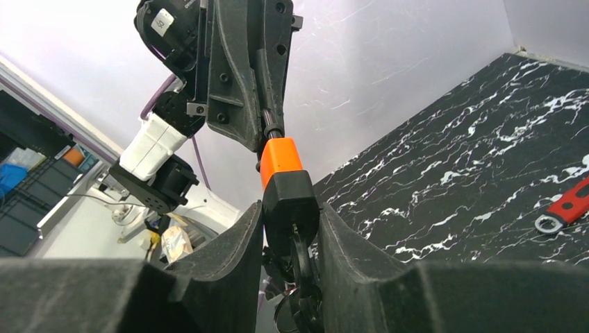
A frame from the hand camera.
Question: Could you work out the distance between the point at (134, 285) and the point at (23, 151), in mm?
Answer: 3373 millimetres

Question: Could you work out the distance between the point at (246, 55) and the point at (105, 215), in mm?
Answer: 3157 millimetres

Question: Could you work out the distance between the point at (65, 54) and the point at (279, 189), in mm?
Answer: 782 millimetres

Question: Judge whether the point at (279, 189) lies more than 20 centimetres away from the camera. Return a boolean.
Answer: false

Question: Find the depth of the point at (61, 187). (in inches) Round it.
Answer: 100 inches

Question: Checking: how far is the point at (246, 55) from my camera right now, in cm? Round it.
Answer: 20 centimetres

